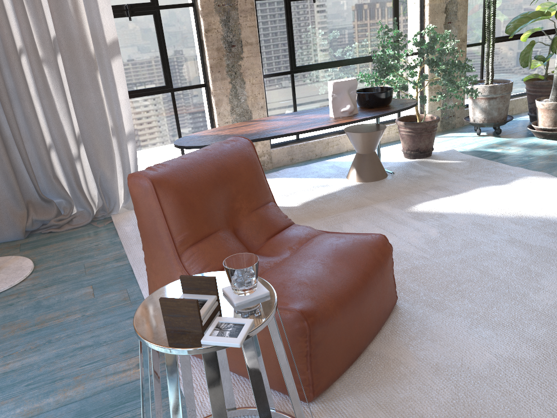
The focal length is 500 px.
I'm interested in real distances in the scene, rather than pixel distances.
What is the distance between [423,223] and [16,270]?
2.46 m

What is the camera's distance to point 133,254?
306 cm

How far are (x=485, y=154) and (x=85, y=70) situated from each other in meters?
3.26

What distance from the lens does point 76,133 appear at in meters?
3.64

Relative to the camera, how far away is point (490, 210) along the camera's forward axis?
3126 millimetres

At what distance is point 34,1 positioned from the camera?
328 centimetres

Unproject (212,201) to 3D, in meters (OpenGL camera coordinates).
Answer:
(-0.27, 0.03, -2.06)

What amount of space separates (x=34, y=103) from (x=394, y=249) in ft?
8.61

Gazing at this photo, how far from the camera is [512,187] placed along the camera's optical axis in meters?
3.47

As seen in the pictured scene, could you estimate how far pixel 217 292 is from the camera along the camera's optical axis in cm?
123

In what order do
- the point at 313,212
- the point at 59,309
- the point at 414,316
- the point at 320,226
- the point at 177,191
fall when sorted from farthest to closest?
1. the point at 313,212
2. the point at 320,226
3. the point at 59,309
4. the point at 414,316
5. the point at 177,191

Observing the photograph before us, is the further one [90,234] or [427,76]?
[427,76]

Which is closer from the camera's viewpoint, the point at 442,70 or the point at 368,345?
the point at 368,345

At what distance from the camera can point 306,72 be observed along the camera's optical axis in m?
4.52

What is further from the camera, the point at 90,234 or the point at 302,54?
the point at 302,54

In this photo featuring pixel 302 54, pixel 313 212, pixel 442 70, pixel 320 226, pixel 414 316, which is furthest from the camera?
pixel 302 54

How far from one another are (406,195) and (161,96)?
210 cm

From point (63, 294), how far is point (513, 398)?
86.9 inches

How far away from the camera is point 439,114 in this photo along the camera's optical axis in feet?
17.0

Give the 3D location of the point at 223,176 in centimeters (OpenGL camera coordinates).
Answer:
(-24, 14, -213)

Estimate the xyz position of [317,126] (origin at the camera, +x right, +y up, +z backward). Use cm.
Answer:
(27, 58, -349)

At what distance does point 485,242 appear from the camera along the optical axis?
2.74 meters

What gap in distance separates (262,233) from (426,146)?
256cm
